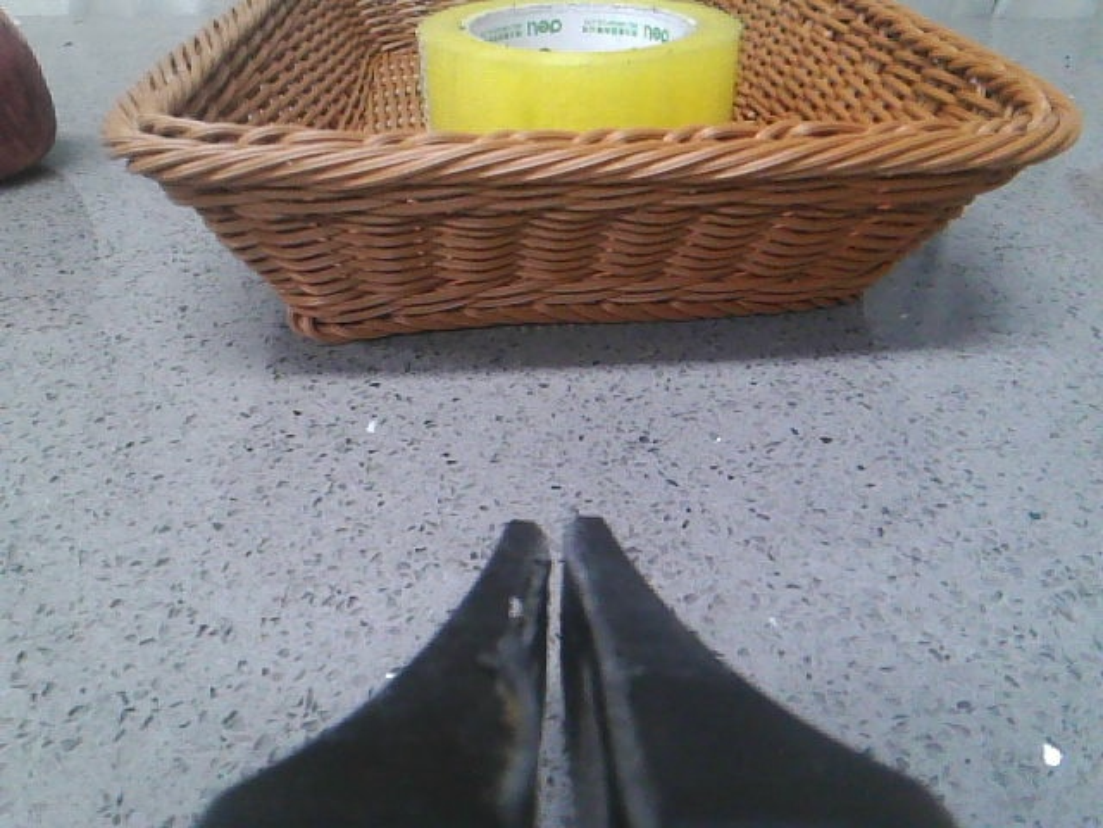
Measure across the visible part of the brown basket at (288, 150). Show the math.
Real size ≈ 20.4 cm
Opposite edges: (133, 170), (1019, 170)
Size in the image = 1019 - 133 = 886 px
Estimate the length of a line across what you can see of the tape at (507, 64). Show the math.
Real size ≈ 10.2 cm
Opposite edges: (423, 66), (736, 66)
Size in the image = 736 - 423 = 313 px
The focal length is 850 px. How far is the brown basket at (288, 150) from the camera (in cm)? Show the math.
Distance = focal length × real size / size in the image = 850 × 20.4 / 886 = 19.6 cm
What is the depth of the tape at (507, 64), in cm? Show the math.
Distance = focal length × real size / size in the image = 850 × 10.2 / 313 = 27.7 cm
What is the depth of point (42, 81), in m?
0.343
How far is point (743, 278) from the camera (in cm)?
23.9
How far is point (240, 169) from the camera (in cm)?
18.4
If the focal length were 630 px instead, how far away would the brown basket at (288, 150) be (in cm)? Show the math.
Distance = focal length × real size / size in the image = 630 × 20.4 / 886 = 14.5 cm
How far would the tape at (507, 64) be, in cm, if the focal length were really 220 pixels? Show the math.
Distance = focal length × real size / size in the image = 220 × 10.2 / 313 = 7.2 cm
